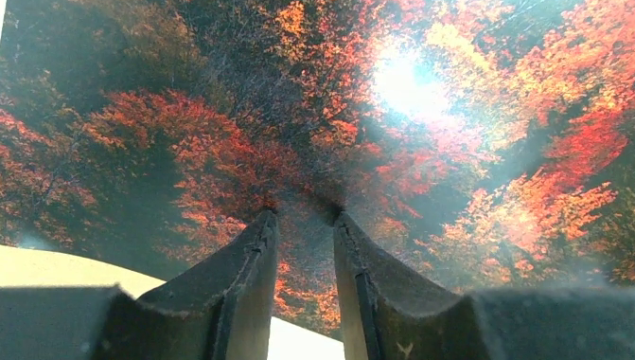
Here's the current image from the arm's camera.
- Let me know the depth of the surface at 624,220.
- 0.155 metres.
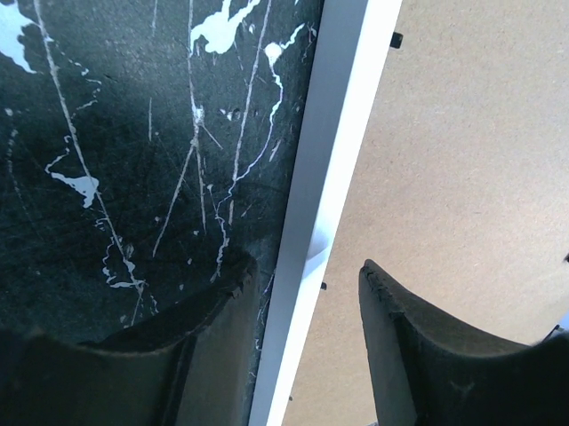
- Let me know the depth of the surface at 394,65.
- 0.125 metres.
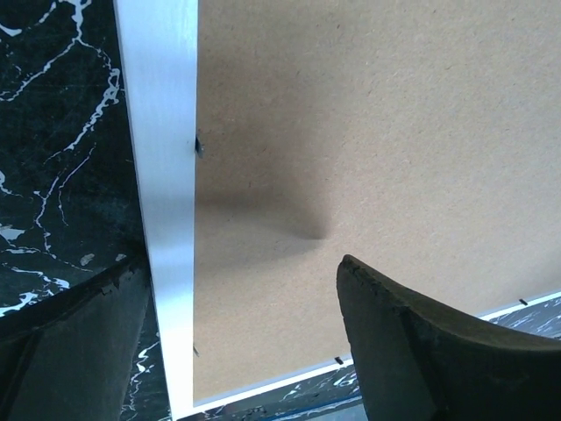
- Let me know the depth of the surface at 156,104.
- 0.089 metres.
